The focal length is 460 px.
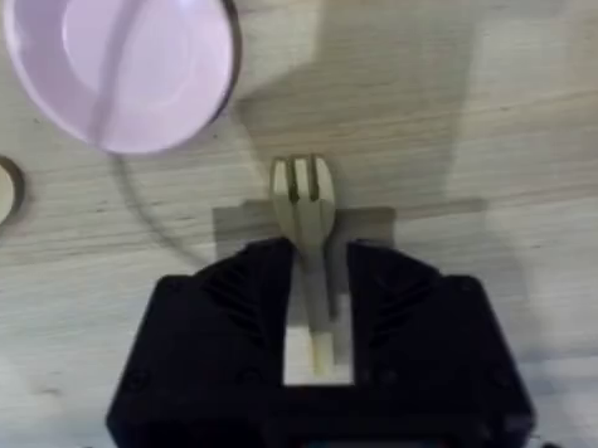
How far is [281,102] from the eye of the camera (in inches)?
7.08

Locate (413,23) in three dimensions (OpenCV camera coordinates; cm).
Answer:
(4.2, -7.3, 16.6)

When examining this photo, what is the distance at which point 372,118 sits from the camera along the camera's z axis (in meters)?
0.181

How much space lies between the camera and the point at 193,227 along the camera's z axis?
20.4cm

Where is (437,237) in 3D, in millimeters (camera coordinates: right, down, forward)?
(61, 6, 202)

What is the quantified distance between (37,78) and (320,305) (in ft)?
0.481

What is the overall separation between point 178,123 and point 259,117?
31mm

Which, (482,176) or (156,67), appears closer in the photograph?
(156,67)

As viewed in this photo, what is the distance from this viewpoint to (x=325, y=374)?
9.26 inches

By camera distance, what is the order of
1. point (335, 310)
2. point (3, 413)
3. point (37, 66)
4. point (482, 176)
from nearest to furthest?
point (37, 66) → point (482, 176) → point (335, 310) → point (3, 413)

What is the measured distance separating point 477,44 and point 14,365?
0.863ft

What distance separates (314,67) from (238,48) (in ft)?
0.095

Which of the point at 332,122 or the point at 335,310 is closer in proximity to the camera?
the point at 332,122

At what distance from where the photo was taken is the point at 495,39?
167 millimetres

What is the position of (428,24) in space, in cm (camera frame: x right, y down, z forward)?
(4.7, -7.3, 16.6)

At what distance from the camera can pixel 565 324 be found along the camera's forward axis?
0.220 meters

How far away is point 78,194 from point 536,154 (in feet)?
0.631

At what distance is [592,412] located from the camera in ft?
0.799

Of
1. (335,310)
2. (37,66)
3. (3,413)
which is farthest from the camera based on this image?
(3,413)

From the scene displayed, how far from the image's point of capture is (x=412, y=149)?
7.32 inches

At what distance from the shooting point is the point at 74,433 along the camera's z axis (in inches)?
10.20

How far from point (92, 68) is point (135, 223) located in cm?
6.6

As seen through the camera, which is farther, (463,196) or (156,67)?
(463,196)
